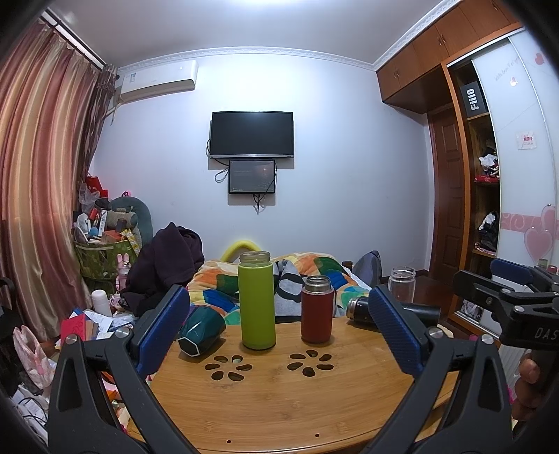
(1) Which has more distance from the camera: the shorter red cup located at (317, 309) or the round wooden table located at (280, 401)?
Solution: the shorter red cup
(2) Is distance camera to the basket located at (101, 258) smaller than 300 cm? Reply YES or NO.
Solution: YES
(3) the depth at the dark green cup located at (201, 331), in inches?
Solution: 12 in
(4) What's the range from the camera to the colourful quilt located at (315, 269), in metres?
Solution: 1.06 m
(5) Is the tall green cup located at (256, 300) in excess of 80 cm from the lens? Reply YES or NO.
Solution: NO
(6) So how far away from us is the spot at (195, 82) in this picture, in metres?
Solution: 1.66 m
